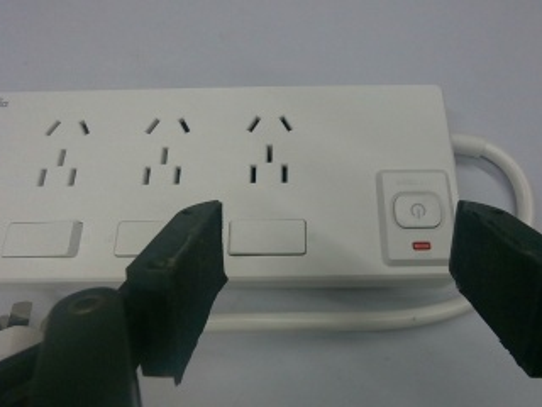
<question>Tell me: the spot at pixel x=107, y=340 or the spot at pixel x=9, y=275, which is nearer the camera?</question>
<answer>the spot at pixel x=107, y=340</answer>
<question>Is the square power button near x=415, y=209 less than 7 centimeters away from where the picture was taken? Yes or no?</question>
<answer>no</answer>
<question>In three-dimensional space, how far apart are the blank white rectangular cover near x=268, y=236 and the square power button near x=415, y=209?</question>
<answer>about 5.7 centimeters</answer>
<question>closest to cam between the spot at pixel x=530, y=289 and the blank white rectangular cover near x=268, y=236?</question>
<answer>the spot at pixel x=530, y=289</answer>
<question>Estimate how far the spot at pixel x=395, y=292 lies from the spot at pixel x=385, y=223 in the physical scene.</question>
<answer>about 3.5 centimeters</answer>
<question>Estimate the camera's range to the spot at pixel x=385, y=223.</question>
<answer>about 13.7 centimeters</answer>
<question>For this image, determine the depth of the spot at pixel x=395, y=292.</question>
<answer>about 15.2 centimeters</answer>
